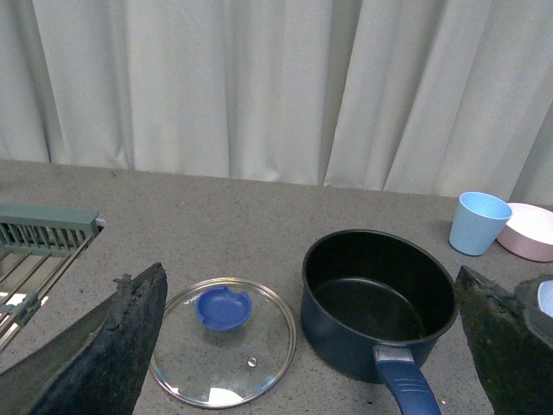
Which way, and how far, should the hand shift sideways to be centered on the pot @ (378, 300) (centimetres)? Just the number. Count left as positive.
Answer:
-12.5
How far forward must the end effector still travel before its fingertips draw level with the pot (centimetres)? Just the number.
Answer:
25.6
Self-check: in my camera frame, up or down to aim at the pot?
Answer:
down
